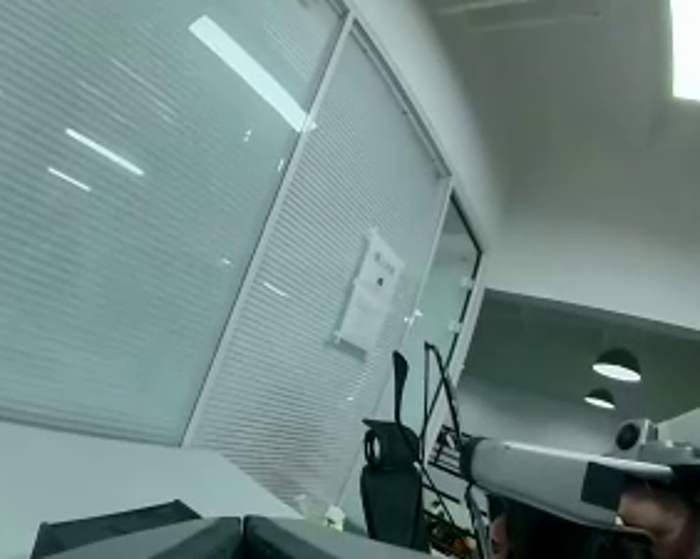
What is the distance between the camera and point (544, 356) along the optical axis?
4784 mm

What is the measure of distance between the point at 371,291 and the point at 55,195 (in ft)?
4.332

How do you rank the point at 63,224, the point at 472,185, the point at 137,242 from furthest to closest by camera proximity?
the point at 472,185 → the point at 137,242 → the point at 63,224

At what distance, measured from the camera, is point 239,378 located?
1154 mm

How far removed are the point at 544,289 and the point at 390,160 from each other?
1.808 m

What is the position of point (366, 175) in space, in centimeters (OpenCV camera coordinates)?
(7.5, -44.0, 162.0)

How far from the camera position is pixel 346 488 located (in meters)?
1.817

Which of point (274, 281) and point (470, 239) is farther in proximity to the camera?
point (470, 239)

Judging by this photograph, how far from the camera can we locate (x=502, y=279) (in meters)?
3.049

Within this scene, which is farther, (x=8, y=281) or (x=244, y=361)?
(x=244, y=361)

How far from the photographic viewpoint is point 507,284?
9.887ft

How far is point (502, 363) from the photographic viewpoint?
4.990 m

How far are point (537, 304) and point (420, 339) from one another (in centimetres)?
123.8

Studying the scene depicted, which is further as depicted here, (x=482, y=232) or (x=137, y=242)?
(x=482, y=232)

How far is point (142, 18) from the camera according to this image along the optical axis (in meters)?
0.786

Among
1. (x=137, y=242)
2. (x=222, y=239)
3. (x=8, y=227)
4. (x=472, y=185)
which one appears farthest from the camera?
(x=472, y=185)

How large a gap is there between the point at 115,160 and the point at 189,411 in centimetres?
74.0

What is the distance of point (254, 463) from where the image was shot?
1.247 meters

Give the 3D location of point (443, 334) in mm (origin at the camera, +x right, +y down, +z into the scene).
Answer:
(643, 363, 2615)

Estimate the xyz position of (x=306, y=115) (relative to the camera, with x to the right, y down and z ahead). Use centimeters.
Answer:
(-13.3, -57.7, 129.4)

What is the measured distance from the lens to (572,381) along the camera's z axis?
4.494 m

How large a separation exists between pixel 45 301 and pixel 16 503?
1.538ft

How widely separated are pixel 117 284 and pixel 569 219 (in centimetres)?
325.4
